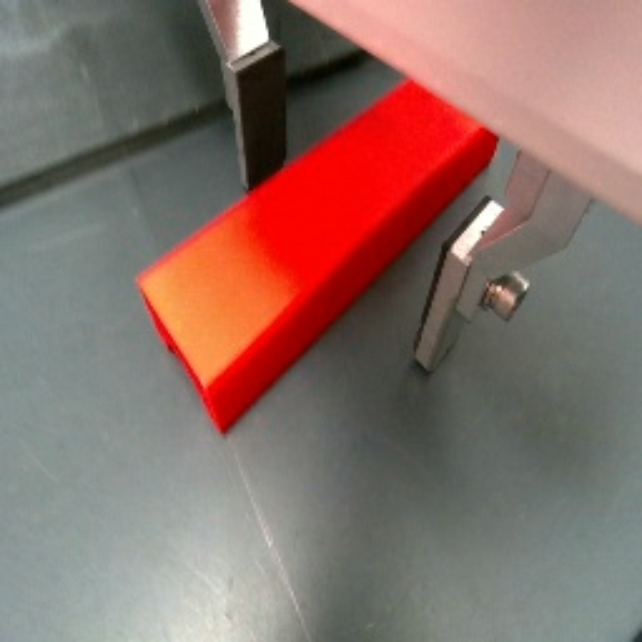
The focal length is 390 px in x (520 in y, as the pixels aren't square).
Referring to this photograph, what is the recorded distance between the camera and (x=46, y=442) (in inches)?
4.71

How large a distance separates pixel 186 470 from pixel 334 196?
8.1 centimetres

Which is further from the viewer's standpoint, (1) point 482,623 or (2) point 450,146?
(2) point 450,146

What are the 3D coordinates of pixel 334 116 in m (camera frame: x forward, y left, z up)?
(0.196, -0.011, 0.078)

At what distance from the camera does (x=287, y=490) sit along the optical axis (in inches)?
4.46

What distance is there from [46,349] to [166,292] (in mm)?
55

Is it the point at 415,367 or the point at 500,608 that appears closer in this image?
the point at 500,608

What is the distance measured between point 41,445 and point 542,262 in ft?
0.600

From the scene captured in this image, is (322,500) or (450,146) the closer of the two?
(322,500)

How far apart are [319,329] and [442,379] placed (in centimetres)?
4.3

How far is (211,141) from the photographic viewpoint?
0.615ft

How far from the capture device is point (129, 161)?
7.11 inches

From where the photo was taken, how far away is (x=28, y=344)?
0.136 m

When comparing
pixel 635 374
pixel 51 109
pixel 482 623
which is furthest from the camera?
pixel 51 109

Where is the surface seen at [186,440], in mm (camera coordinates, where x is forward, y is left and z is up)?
(120, 39, -27)

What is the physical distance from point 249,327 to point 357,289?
1.83 inches

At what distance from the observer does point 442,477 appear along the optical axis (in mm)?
115

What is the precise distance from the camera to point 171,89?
0.588ft

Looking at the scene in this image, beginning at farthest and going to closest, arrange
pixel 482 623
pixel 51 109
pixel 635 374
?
1. pixel 51 109
2. pixel 635 374
3. pixel 482 623

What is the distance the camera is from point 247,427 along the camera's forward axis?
4.81 inches

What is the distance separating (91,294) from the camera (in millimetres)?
146

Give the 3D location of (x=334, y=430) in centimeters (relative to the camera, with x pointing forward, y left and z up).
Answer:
(12.2, -0.7, -2.5)
